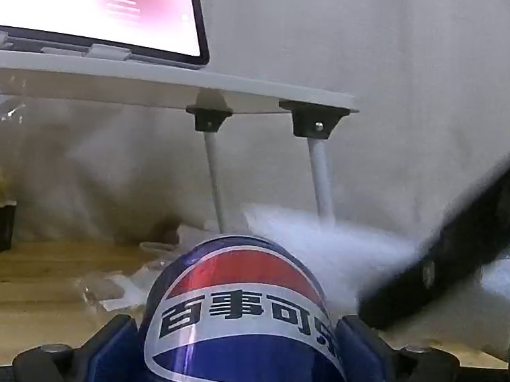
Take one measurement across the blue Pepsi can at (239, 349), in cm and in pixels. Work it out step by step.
Actual size ~ 4.9 cm
Opposite edges: (138, 349), (337, 349)
Size in pixels = 337 - 138 = 199 px
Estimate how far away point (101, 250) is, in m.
0.664
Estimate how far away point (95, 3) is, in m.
0.316
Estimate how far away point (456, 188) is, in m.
0.891
